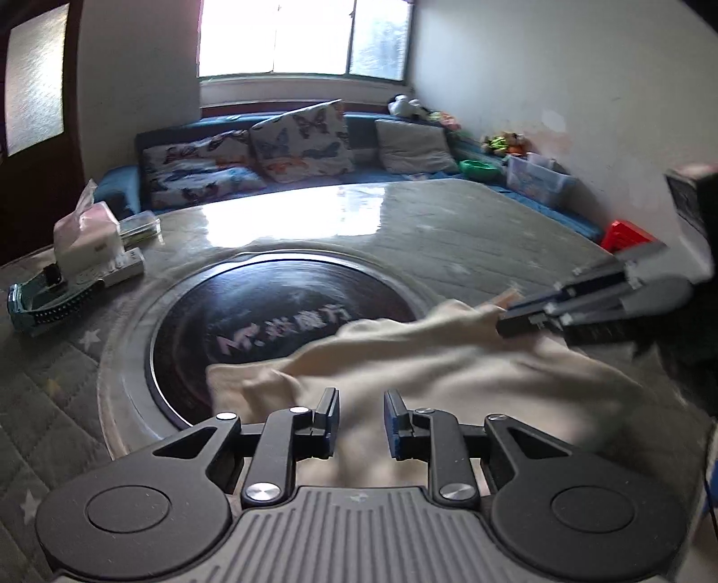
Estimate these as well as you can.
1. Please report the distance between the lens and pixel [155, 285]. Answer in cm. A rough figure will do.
30 centimeters.
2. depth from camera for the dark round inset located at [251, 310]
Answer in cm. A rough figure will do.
29 centimeters.
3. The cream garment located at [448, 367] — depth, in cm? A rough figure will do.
22 centimeters.
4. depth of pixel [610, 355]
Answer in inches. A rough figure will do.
11 inches.
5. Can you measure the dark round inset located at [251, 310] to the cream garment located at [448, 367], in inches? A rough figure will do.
7 inches.
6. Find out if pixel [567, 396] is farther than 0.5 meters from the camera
No.
